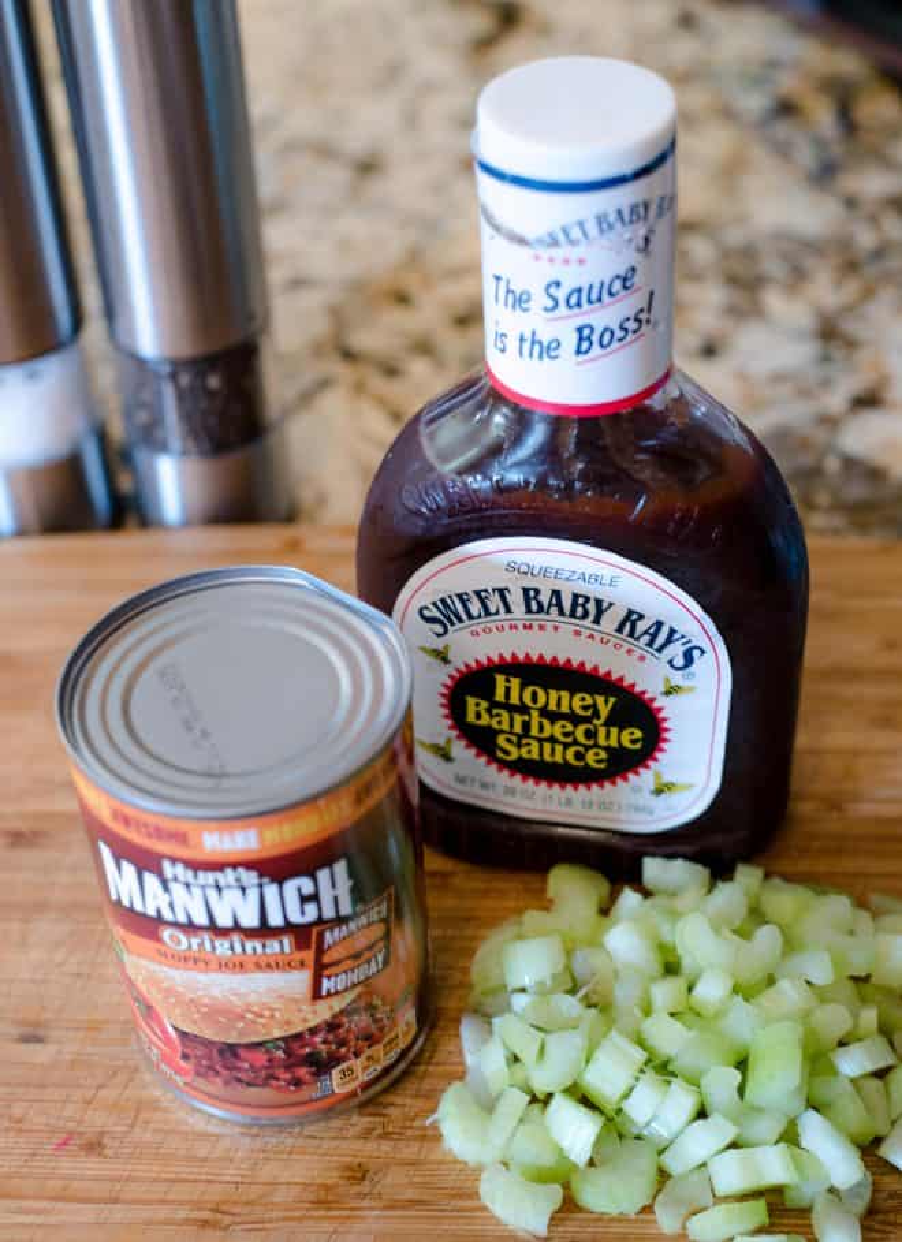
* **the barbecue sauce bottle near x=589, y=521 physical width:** 0.10 meters
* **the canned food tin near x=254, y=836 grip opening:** 0.07 meters
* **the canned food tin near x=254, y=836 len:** 0.12 meters
